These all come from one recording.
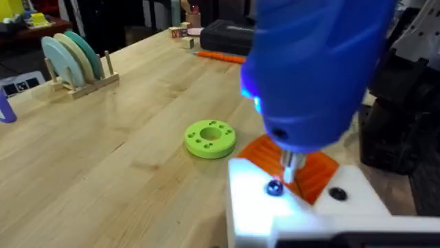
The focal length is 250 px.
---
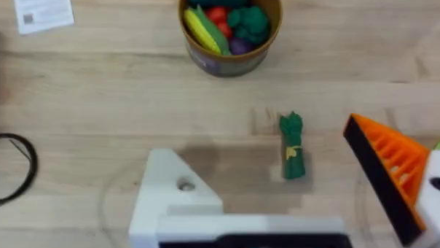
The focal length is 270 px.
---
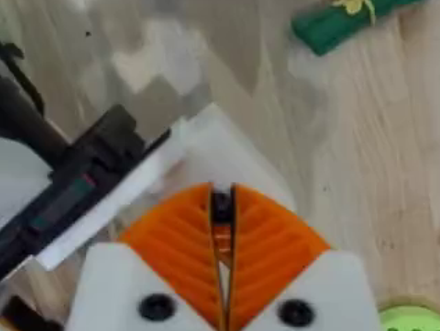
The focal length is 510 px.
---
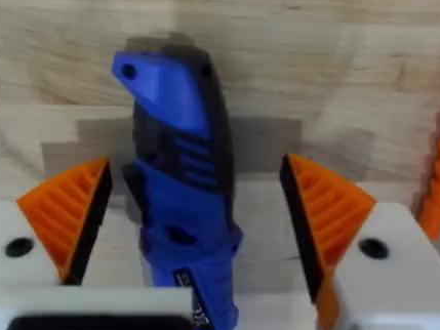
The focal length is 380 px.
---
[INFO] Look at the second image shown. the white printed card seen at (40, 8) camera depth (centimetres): 48
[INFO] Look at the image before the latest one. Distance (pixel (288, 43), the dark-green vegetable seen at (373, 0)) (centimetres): 6
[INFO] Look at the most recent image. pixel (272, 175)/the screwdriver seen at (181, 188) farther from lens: pixel (272, 175)
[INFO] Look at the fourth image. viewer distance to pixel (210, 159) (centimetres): 17
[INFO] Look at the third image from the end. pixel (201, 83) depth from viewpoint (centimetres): 45
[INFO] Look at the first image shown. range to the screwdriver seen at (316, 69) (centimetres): 10
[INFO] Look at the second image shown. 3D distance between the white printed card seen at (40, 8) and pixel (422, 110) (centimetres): 69
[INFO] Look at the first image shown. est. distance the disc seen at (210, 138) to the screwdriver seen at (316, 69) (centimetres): 35
